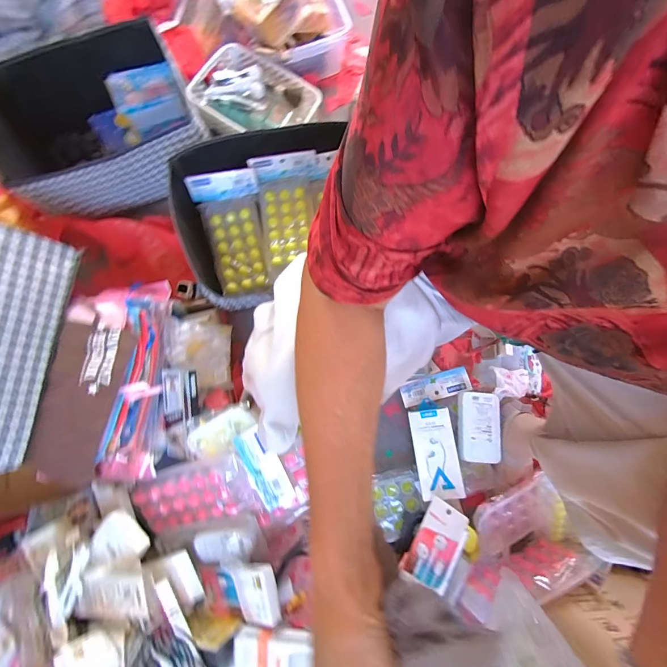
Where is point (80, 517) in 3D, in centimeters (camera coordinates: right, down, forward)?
(-47.7, 34.7, 61.2)

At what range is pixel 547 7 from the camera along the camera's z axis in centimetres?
8.7

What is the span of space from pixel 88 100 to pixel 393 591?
1156 mm

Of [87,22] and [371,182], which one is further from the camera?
[87,22]

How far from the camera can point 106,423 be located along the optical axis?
21.50 inches

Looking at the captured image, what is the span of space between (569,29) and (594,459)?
0.37 m

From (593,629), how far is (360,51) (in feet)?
4.39

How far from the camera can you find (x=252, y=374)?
307 millimetres

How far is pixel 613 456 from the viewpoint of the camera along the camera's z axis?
0.32 m

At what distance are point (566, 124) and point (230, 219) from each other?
730 millimetres

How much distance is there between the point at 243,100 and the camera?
787 millimetres

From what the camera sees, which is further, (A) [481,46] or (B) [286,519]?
(B) [286,519]

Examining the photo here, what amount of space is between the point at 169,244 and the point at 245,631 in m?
0.78

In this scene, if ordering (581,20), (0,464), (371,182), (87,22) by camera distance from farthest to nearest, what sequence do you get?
(87,22), (0,464), (371,182), (581,20)

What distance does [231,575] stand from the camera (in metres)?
0.54

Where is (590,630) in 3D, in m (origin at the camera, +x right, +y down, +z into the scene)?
(0.382, 0.442, 0.483)

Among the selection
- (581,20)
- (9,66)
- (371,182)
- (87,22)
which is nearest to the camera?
(581,20)

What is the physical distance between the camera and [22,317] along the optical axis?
55.8 centimetres

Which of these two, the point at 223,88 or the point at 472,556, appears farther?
the point at 223,88

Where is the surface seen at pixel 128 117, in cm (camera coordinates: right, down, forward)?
(-48.9, -51.6, 77.4)

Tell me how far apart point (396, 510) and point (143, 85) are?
111.9 cm

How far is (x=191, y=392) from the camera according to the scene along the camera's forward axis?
574 mm

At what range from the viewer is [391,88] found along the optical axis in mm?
128
